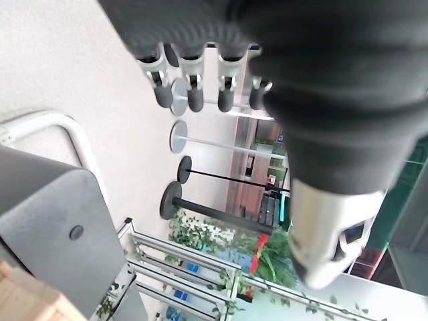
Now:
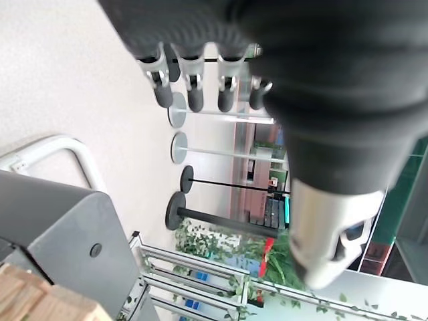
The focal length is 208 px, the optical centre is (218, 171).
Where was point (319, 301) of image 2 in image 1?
[310, 301]
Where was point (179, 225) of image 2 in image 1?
[174, 215]
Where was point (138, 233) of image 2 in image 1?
[130, 219]
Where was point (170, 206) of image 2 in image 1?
[166, 195]
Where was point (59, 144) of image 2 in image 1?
[51, 119]
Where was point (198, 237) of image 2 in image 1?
[192, 228]
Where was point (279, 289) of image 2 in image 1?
[269, 286]
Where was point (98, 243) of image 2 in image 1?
[79, 226]
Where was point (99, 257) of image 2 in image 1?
[81, 241]
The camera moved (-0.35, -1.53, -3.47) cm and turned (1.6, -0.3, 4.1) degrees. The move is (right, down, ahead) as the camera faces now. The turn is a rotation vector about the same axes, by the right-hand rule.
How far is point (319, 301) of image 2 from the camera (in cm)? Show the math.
Same point in image 1: (310, 301)
Lens distortion: small
With the camera's turn undone = (310, 301) rotated by (-1.6, 0.3, -4.1) degrees = (322, 302)
Disparity in x = 322 − 319 = 3 px, too small to triangulate
Depth by eye ≈ 98.5 cm
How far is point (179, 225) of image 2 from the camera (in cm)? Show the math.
Same point in image 1: (174, 215)
Lens distortion: small
With the camera's turn undone = (174, 215) rotated by (-1.6, 0.3, -4.1) degrees = (178, 224)
Disparity in x = 178 − 179 = -1 px, too small to triangulate
Depth by eye ≈ 179.9 cm
